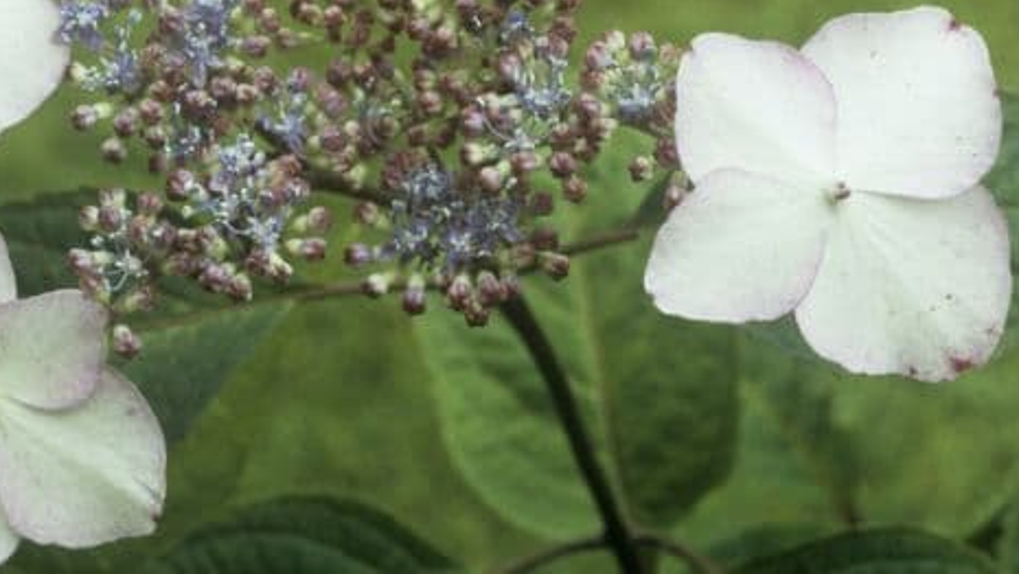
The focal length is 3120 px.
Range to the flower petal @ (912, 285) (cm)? It's 27.0 centimeters away.
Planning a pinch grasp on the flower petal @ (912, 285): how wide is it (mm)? About 20 millimeters, judging by the image.
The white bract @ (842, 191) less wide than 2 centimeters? No.
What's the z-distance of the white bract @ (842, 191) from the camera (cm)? Estimated at 27.0 centimeters.
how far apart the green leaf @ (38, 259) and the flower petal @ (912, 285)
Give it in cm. 8.5 centimeters
